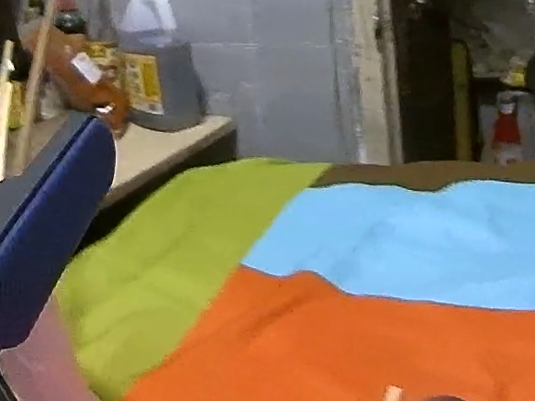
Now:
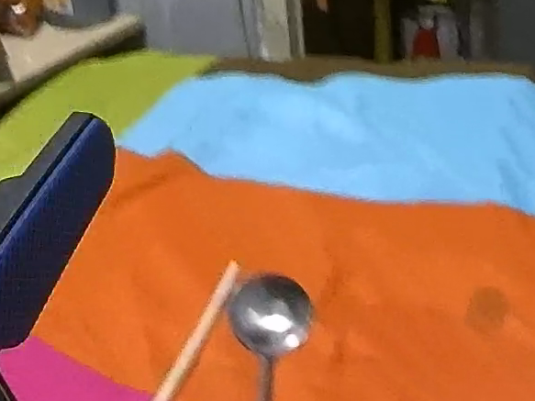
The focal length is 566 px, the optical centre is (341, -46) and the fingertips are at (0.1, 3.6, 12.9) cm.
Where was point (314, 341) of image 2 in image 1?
out of view
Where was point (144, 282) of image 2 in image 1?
out of view
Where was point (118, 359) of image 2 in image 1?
out of view
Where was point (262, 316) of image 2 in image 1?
out of view
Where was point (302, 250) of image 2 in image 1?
[460, 368]
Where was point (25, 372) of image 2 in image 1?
out of view
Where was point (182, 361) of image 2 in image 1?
out of view
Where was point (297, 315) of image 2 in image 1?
out of view
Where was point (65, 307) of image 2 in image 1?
out of view
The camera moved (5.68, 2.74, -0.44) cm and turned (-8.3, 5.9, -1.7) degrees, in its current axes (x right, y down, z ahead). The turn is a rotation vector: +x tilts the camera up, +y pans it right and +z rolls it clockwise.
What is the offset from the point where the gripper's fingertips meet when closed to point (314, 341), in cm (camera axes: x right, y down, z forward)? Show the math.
In image 1: out of view, so can't triangulate
Depth by eye ≈ 22.9 cm
Right of the camera ≈ -1.4 cm
Down from the camera ≈ 18.9 cm
From the fingertips = (right, down, depth) - fingertips = (-1.4, 18.9, 22.9) - (0.1, 3.6, 12.9) = (-1.5, 15.3, 10.0) cm
Between the fingers? no
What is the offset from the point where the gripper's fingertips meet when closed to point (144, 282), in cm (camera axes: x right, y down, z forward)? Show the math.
In image 1: out of view, so can't triangulate
Depth by eye ≈ 26.9 cm
Right of the camera ≈ -11.3 cm
Down from the camera ≈ 18.7 cm
From the fingertips = (right, down, depth) - fingertips = (-11.3, 18.7, 26.9) - (0.1, 3.6, 12.9) = (-11.4, 15.1, 14.0) cm
Between the fingers? no
